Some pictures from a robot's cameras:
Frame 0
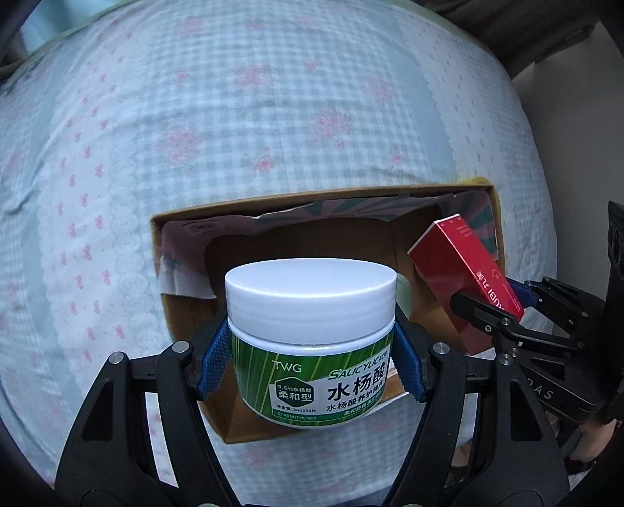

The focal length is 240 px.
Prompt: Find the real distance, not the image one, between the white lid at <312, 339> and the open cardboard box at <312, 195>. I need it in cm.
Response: 9.9

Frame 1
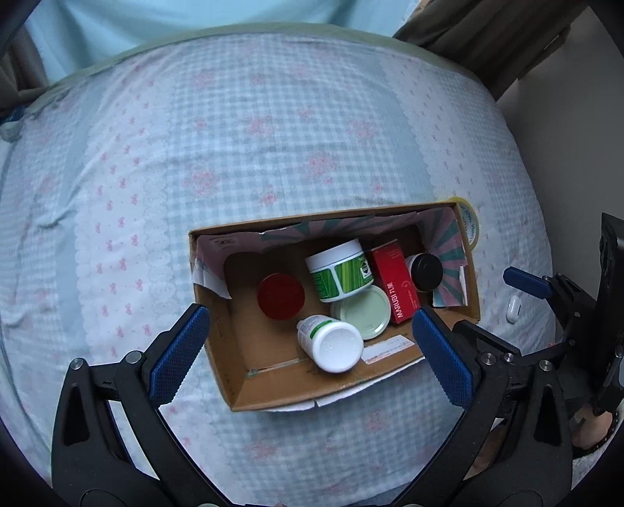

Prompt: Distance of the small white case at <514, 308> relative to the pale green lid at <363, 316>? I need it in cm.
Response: 39.6

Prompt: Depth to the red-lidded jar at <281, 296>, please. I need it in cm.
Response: 25.7

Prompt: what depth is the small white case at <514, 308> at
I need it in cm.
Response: 37.2

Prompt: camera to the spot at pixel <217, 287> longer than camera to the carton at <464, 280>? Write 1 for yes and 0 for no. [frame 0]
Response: 1

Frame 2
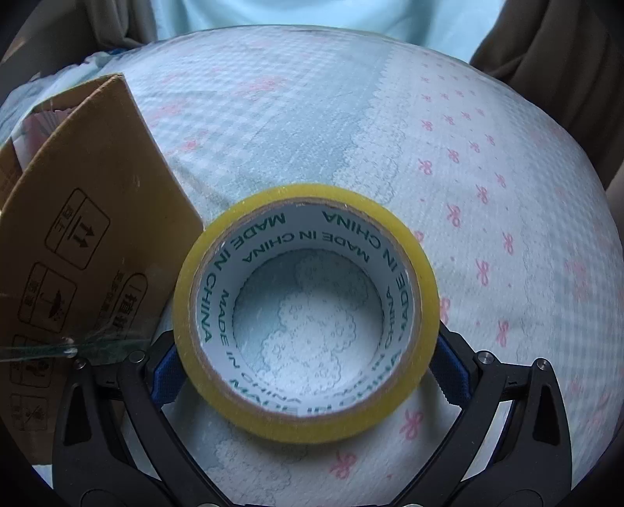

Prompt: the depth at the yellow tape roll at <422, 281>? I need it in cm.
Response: 8.0

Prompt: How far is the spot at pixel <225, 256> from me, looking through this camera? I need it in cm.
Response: 9.2

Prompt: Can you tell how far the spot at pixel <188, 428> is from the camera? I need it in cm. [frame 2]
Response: 7.0

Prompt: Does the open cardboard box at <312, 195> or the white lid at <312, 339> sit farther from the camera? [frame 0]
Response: open cardboard box

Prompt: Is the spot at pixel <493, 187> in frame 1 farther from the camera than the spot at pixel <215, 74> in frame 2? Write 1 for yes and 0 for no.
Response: 1

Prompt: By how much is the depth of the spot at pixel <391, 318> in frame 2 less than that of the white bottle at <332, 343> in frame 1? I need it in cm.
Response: 10.6

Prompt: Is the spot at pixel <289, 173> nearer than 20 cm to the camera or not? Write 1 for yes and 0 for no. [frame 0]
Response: 0

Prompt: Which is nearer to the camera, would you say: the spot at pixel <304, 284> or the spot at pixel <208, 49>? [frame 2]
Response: spot at pixel <304, 284>

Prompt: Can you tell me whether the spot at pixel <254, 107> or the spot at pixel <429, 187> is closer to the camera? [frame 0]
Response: spot at pixel <429, 187>

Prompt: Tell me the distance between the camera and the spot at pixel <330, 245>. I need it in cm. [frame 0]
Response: 25.1

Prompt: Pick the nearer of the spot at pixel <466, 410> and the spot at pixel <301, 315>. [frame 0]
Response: spot at pixel <301, 315>

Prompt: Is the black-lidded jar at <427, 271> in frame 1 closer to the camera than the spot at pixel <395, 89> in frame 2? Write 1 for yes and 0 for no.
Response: 0

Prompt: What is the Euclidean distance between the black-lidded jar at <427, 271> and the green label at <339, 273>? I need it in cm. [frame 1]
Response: 13.7

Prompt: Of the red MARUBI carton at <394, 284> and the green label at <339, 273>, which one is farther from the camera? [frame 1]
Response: red MARUBI carton

